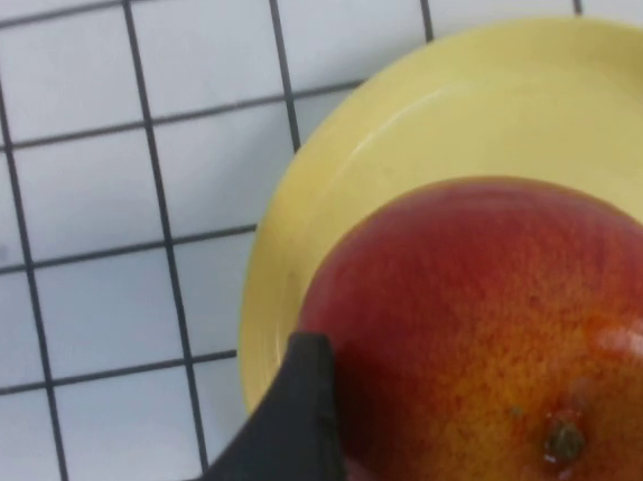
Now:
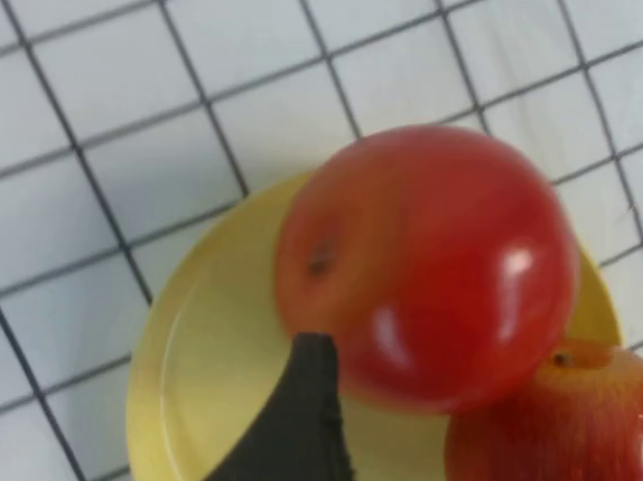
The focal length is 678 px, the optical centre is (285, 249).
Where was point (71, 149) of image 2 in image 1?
[272, 9]
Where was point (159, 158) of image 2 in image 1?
[355, 33]
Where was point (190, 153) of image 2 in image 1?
[388, 34]
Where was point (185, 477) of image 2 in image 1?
hidden
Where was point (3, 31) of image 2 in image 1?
out of view
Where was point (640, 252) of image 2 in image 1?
out of view
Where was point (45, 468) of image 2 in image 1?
[164, 317]
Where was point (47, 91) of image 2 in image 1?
out of view
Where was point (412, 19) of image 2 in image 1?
out of view
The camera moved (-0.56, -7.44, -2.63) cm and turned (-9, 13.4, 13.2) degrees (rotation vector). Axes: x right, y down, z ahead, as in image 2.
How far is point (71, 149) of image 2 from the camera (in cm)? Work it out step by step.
Match in image 1: (272, 9)
Lens distortion: small
Without the rotation = (272, 9) rotated by (9, -13.4, -13.2) degrees = (28, -102)
Disparity in y = -102 - 149 = -251 px
Pixels from centre = -102 - 249 = -351 px
Depth = (focal length * move down - pixels from centre * move ahead) / disparity = (678 * (-7.44) - (-351) * (-2.63)) / (-251) = (-5044.32 - 923.13) / (-251) = -5967.45 / (-251) = 23.8 cm
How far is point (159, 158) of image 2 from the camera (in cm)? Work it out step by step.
Match in image 1: (355, 33)
Lens distortion: small
Without the rotation = (355, 33) rotated by (9, -13.4, -13.2) degrees = (128, -87)
Disparity in y = -87 - 158 = -245 px
Pixels from centre = -87 - 249 = -336 px
Depth = (focal length * move down - pixels from centre * move ahead) / disparity = (678 * (-7.44) - (-336) * (-2.63)) / (-245) = (-5044.32 - 883.68) / (-245) = -5928 / (-245) = 24.2 cm
